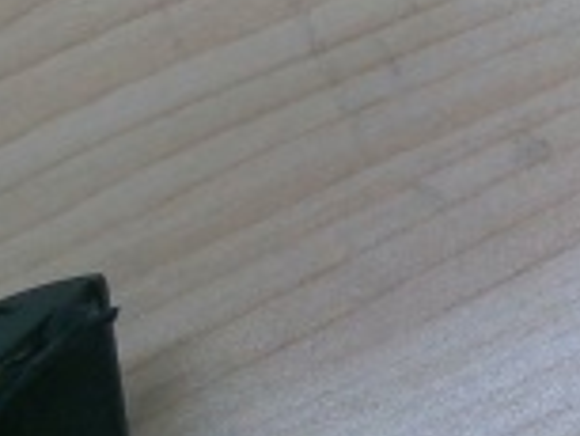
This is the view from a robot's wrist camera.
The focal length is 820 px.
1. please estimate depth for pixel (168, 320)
About 10.8 cm from the camera.
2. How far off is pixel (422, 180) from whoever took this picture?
Depth: 11.2 cm.
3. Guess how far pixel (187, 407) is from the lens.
Depth: 10.3 cm.
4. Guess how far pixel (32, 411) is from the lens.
It's about 7.4 cm away.
